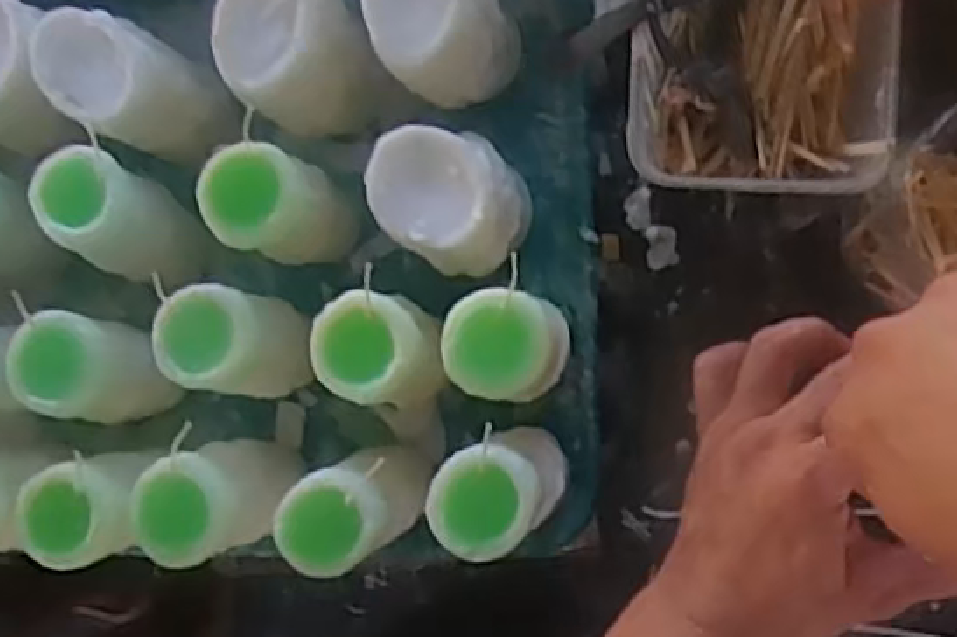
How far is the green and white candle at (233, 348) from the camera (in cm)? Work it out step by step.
Edges: (152, 330), (309, 350)
Real size ≈ 8.5 cm
Size in pixels = √((309 − 152)² + (350 − 330)²) = 158 px
Focal length ≈ 990 px
Depth = focal length × real size ÷ size in pixels = 990 × 8.5 ÷ 158 = 53.3 cm
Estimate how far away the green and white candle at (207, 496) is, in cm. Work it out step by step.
Edges: (133, 530), (301, 459)
Real size ≈ 9.7 cm
Size in pixels = √((301 − 133)² + (530 − 459)²) = 182 px
Depth = focal length × real size ÷ size in pixels = 990 × 9.7 ÷ 182 = 52.8 cm
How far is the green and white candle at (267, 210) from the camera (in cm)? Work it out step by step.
Edges: (197, 179), (359, 232)
Real size ≈ 9.1 cm
Size in pixels = √((359 − 197)² + (232 − 179)²) = 170 px
Depth = focal length × real size ÷ size in pixels = 990 × 9.1 ÷ 170 = 53.0 cm
